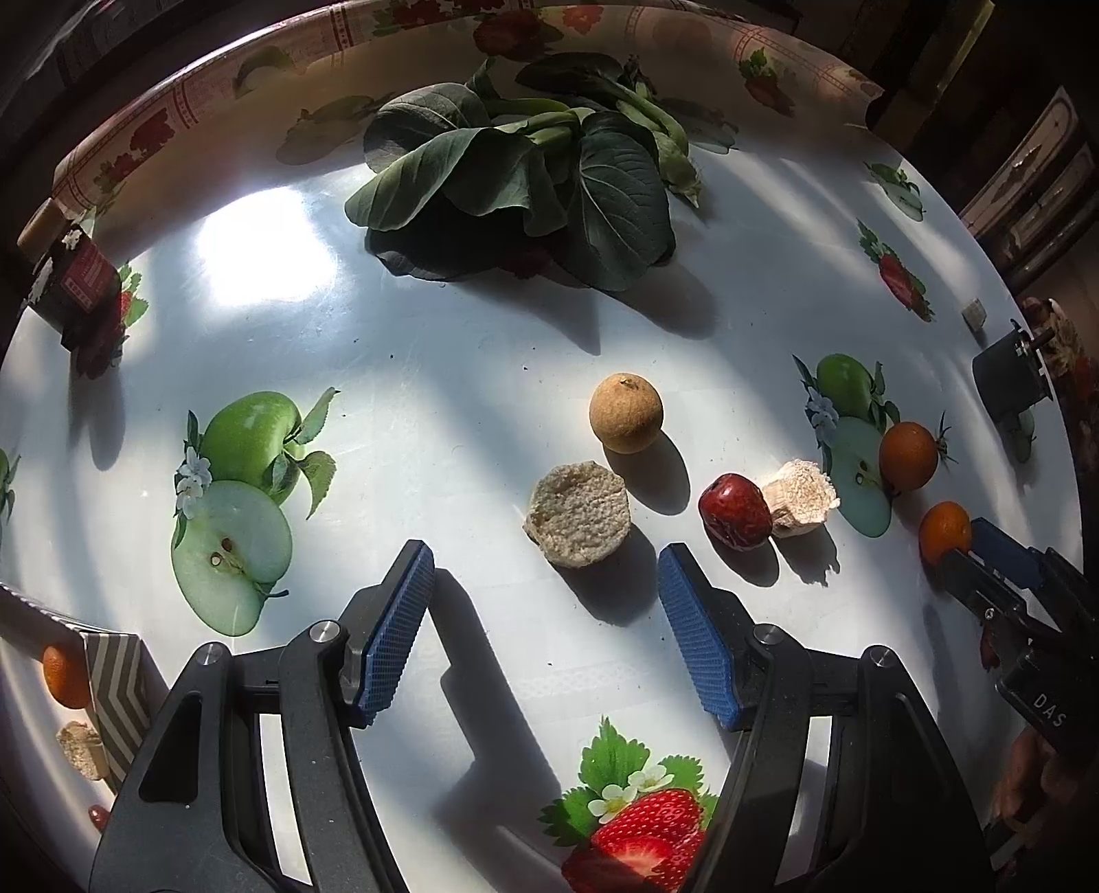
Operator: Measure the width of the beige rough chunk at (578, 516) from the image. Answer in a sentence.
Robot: It measures about 3.0 cm.
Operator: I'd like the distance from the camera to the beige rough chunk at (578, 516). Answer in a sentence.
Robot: It's 11.6 cm away.
